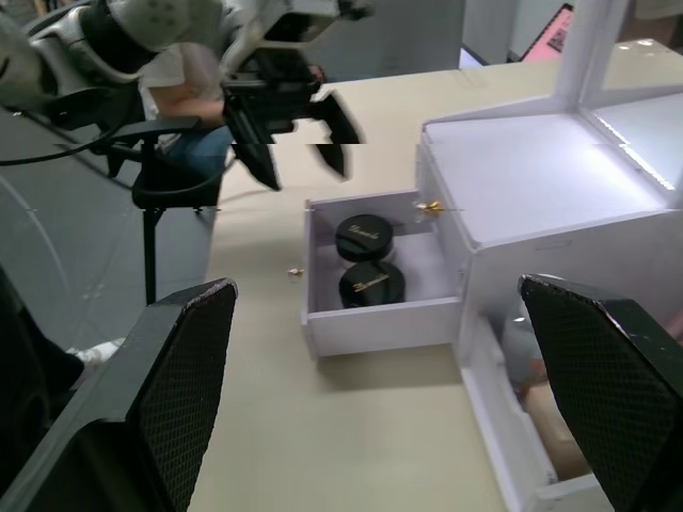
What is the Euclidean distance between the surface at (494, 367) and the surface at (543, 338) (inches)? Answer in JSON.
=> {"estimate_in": 6.5}
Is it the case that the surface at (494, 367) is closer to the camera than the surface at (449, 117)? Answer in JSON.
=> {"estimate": true}
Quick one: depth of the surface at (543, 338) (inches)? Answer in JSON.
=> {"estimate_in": 3.7}
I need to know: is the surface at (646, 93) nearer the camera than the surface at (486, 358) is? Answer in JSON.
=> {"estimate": false}
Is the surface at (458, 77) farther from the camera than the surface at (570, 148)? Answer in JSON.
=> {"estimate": true}
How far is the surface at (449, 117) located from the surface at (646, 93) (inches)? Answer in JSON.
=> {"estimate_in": 6.5}
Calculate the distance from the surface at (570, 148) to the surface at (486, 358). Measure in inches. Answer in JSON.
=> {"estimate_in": 6.6}
